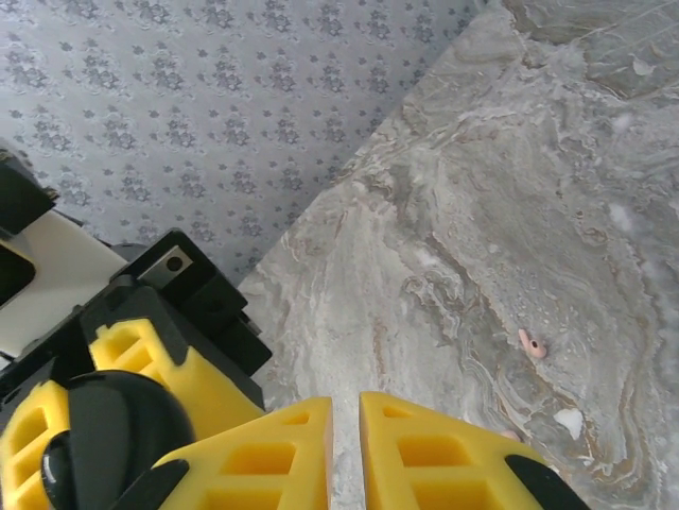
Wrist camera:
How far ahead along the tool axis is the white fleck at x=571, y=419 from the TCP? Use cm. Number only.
15
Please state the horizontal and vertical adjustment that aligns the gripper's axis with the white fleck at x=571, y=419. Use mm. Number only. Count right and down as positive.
[+169, +171]
